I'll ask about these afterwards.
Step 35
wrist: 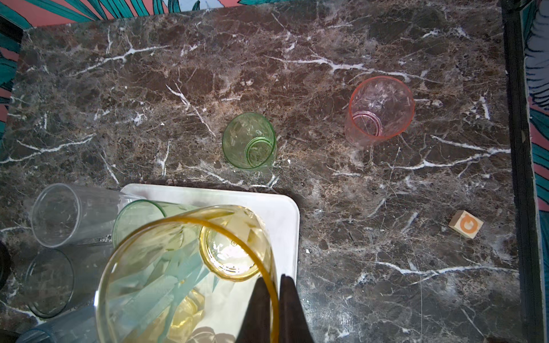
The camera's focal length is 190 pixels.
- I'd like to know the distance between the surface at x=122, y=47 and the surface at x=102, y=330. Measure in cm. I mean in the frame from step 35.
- 58.1 cm
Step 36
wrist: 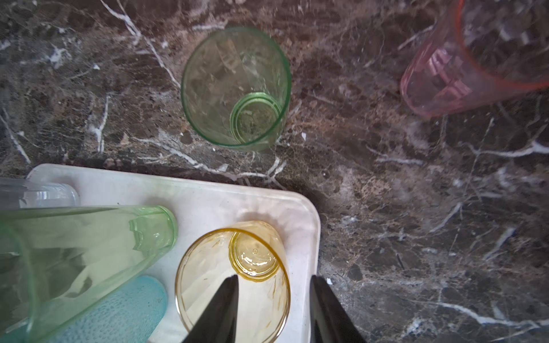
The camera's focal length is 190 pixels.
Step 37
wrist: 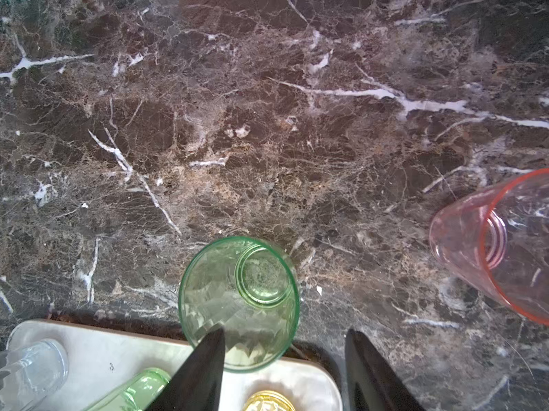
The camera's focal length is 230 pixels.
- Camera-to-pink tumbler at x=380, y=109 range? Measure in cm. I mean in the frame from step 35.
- 33.9 cm
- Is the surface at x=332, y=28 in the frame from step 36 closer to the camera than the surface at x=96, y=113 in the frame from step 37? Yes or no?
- Yes
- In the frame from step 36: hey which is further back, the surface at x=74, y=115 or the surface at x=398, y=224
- The surface at x=74, y=115
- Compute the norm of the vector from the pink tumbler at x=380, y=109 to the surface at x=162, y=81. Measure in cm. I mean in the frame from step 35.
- 45.7 cm
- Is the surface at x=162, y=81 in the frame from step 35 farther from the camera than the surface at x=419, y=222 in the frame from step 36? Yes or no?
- Yes
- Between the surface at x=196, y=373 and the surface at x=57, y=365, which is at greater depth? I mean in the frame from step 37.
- The surface at x=57, y=365
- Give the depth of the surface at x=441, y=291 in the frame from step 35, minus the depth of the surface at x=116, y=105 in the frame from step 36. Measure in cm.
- 5.4 cm
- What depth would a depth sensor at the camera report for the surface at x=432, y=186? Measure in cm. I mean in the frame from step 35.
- 32.3 cm
